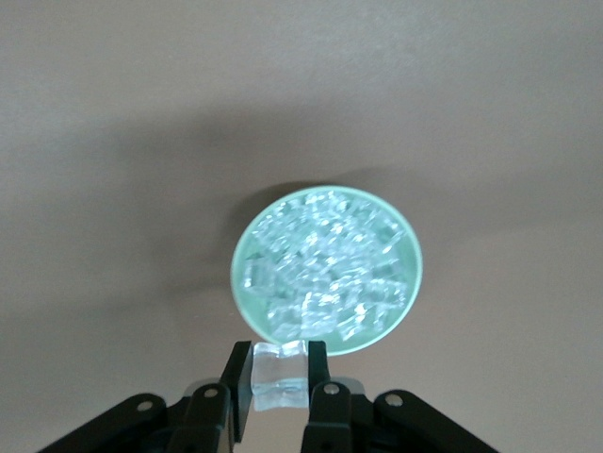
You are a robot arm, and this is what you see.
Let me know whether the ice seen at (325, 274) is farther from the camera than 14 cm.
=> yes
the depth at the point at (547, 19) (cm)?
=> Around 25.1 cm.
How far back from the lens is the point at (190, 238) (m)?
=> Its depth is about 0.301 m.
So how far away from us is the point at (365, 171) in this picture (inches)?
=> It's roughly 11.2 in from the lens.
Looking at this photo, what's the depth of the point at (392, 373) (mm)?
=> It's roughly 356 mm from the lens.
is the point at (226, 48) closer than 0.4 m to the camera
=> yes
